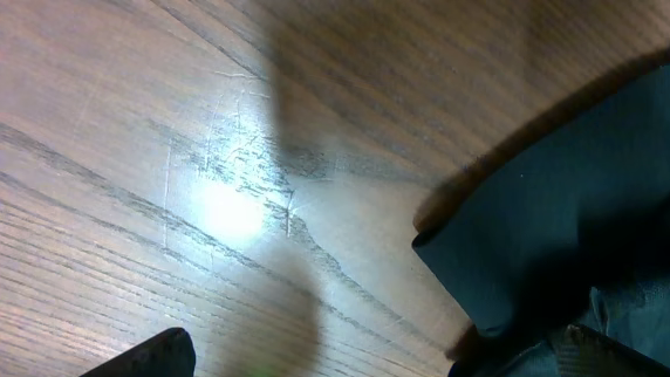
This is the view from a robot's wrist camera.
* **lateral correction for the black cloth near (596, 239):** right
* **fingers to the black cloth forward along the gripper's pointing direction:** 8.4 cm
